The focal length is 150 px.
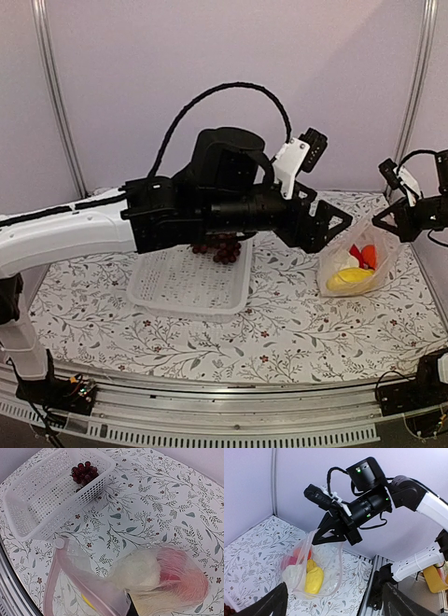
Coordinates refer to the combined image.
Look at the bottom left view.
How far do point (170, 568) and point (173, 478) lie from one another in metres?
0.321

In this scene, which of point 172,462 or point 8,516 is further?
point 172,462

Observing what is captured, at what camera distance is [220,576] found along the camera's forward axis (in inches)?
11.97

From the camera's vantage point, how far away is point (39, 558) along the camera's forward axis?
404 millimetres

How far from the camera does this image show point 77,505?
40.7 cm

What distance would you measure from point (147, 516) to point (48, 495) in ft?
1.204

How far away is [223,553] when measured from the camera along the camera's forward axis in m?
0.326

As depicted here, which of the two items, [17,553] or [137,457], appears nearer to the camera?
[17,553]

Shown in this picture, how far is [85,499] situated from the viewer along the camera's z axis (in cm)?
40.8

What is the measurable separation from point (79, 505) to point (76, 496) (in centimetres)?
6.9

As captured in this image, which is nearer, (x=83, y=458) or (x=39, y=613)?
(x=39, y=613)

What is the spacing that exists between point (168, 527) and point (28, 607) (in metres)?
0.469

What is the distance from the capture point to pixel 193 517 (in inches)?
15.14

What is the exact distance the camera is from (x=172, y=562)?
32.3 centimetres

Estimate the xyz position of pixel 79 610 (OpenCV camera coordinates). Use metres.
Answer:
(-0.080, 0.194, 0.317)

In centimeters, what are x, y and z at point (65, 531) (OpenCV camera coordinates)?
(-14.1, -0.2, 42.9)

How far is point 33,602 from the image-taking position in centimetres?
35.6
